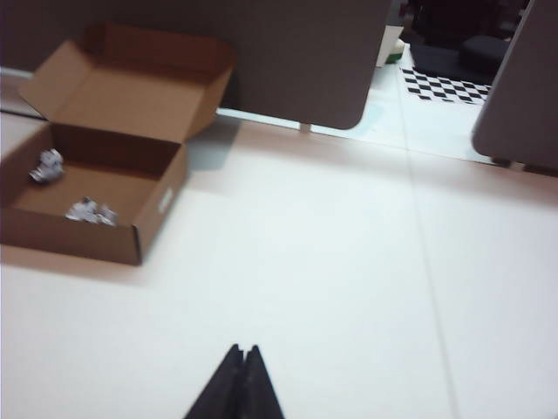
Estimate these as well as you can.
I need the actual distance from the point at (441, 261) to the point at (171, 153), not the on-screen one.
A. 0.092 metres
B. 0.195 metres
C. 0.411 metres
D. 0.867 metres
C
Which is at less depth: the point at (171, 153) or the point at (501, 312)?
A. the point at (171, 153)
B. the point at (501, 312)
B
What's the camera's distance to the point at (462, 161)?
A. 0.756 metres
B. 0.274 metres
C. 0.165 metres
D. 0.455 metres
A
Between the point at (171, 73) and the point at (151, 337), what's the distance?
A. 0.811 metres
B. 1.370 metres
C. 0.479 metres
C
what is distance of the point at (402, 285) to the camera
A. 0.316 metres
B. 0.204 metres
C. 0.760 metres
D. 0.490 metres
D
I'm checking: the point at (151, 337) further than 0.6 metres from the camera?
A. No
B. Yes
A
